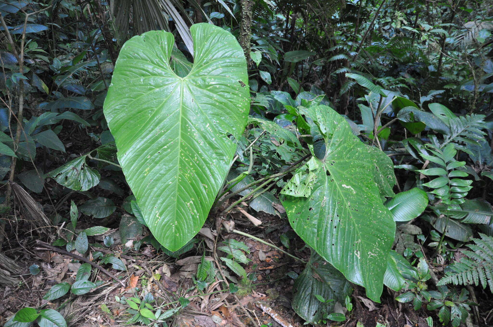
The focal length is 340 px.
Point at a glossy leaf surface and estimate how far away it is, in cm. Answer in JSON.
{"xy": [177, 125], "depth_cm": 96.4}
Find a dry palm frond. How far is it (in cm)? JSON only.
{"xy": [29, 207], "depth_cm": 115.7}
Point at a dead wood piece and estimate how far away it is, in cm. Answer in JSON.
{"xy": [77, 257], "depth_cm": 116.4}
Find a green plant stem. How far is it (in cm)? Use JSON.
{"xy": [263, 179], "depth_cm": 117.3}
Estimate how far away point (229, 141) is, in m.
0.98
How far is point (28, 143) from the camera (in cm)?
115.1
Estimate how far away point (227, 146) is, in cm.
97.7
